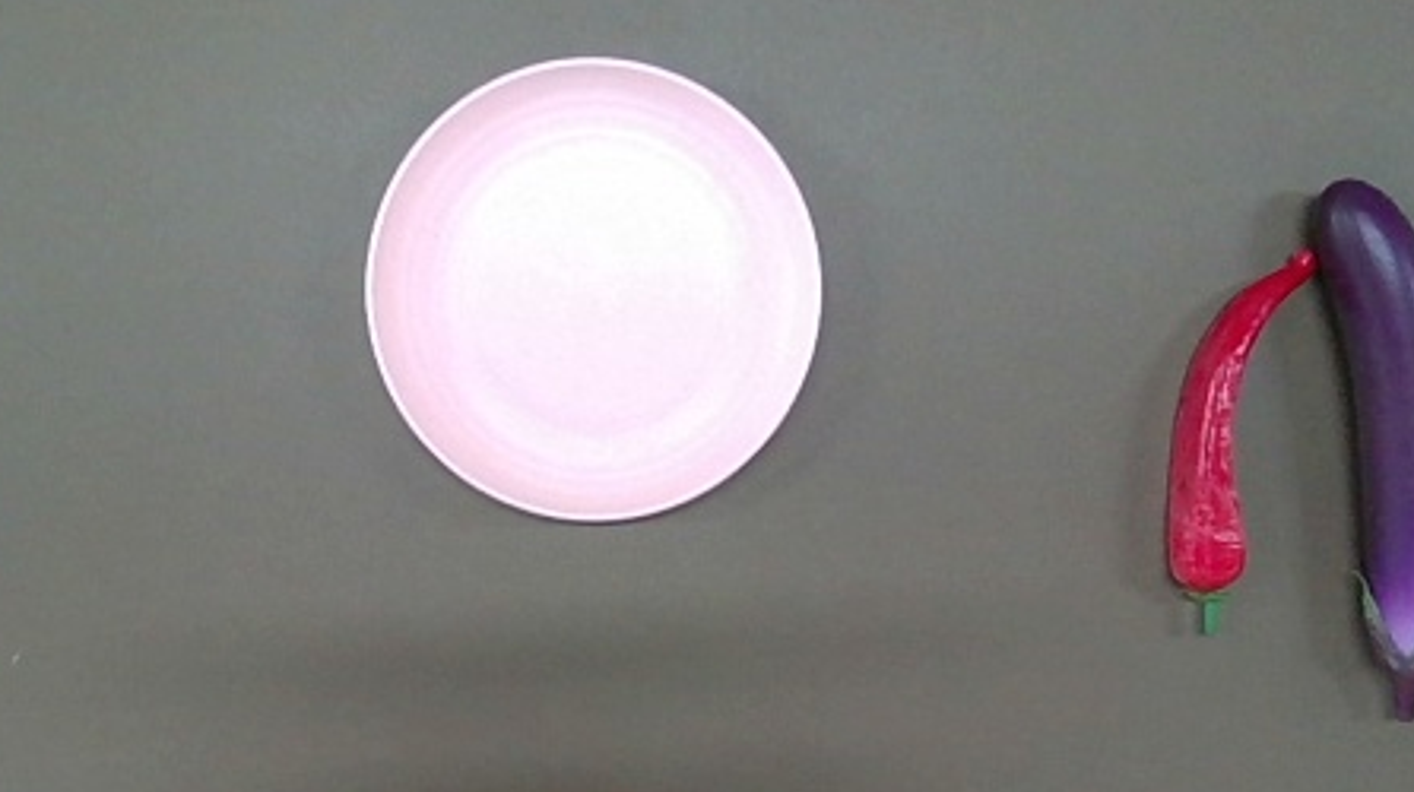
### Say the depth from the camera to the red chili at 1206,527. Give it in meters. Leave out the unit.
0.563

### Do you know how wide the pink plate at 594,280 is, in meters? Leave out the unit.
0.196

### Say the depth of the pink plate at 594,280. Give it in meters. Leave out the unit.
0.547

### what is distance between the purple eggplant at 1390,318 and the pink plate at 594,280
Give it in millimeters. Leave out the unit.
353

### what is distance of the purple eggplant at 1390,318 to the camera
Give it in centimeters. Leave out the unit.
54.0

